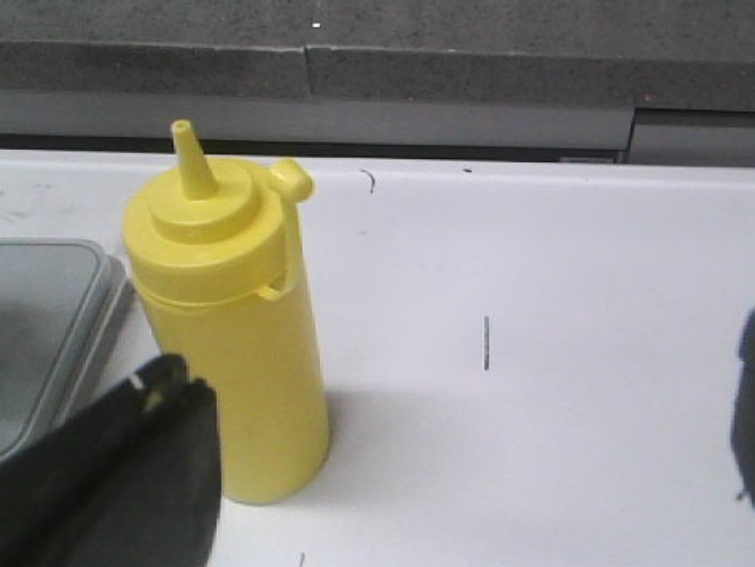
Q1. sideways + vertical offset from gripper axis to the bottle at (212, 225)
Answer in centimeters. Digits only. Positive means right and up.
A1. -8.7, -3.5

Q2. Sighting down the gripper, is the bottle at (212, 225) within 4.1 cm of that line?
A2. no

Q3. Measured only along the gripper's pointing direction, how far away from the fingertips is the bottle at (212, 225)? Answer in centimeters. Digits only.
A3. 15.0

